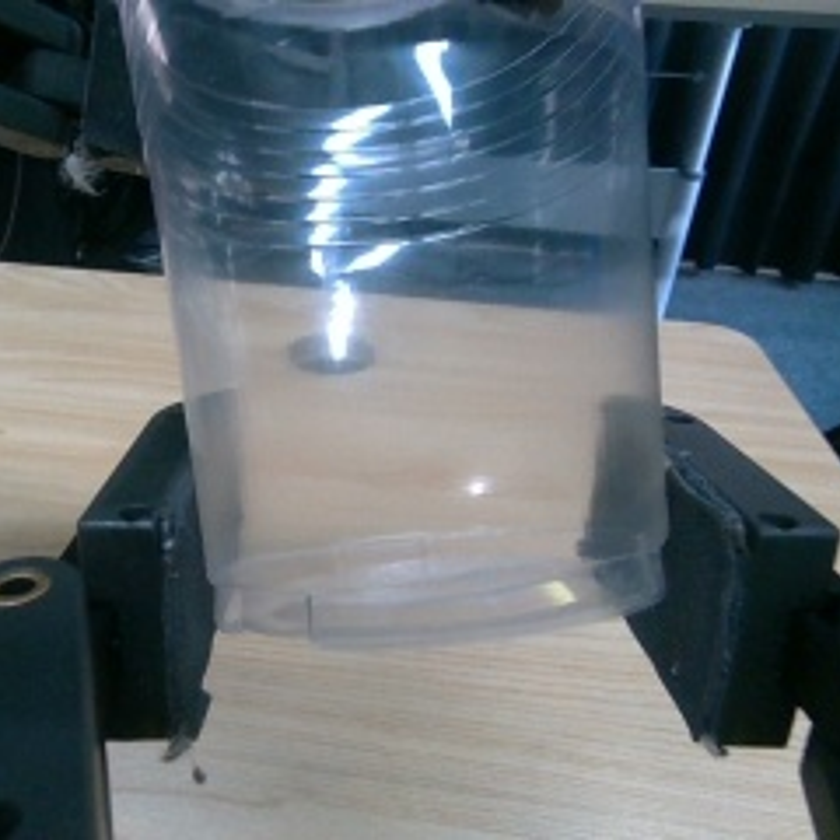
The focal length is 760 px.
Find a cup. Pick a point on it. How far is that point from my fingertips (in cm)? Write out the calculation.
Where the fingertips would meet: pixel (401, 463), depth ≈ 11.2 cm
Cup: pixel (397, 334), depth ≈ 7.2 cm
Forward = object depth - fingertip depth = 7.2 - 11.2 = -4.0 cm
Right of the fingertips ≈ -0.4 cm
Down from the fingertips ≈ -1.5 cm
Distance = sqrt(forward^2 + right^2 + down^2) = sqrt((-4.0)^2 + (-0.4)^2 + (-1.5)^2) = 4.3 cm
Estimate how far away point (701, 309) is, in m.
1.943
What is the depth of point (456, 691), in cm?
24.2
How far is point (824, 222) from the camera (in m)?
1.973
